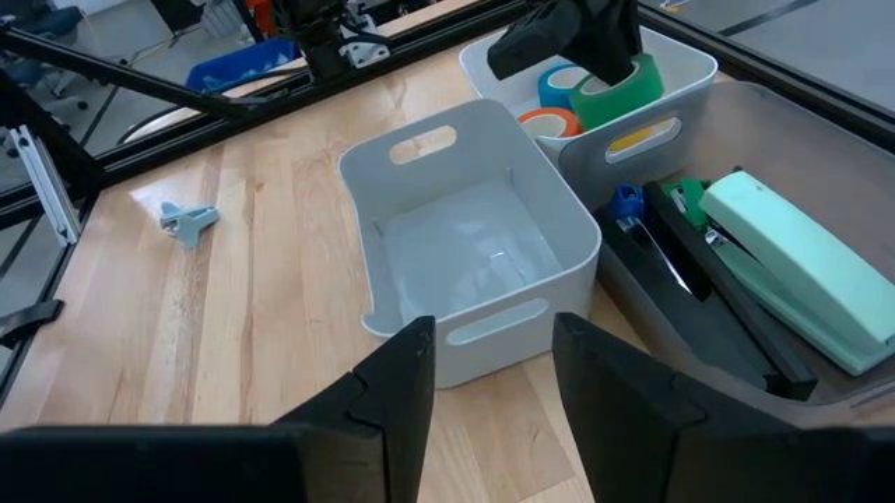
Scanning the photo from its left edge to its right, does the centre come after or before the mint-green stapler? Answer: Before
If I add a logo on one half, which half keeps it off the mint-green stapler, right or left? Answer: Left
